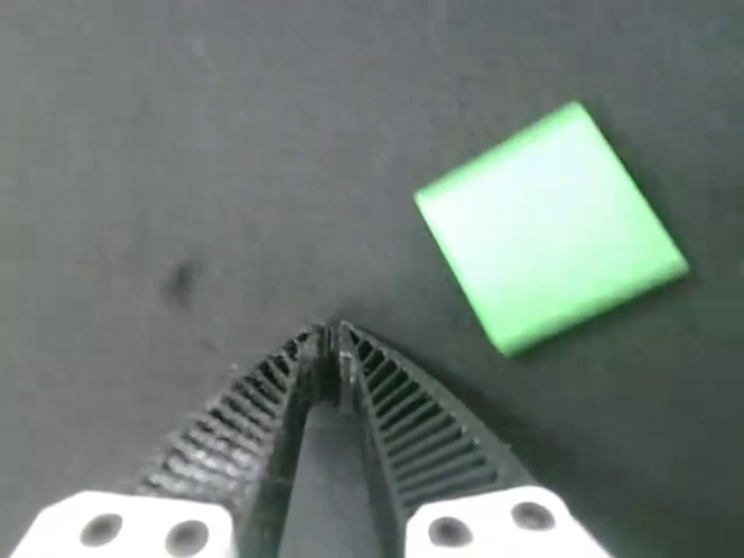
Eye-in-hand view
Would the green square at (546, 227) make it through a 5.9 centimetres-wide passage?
yep

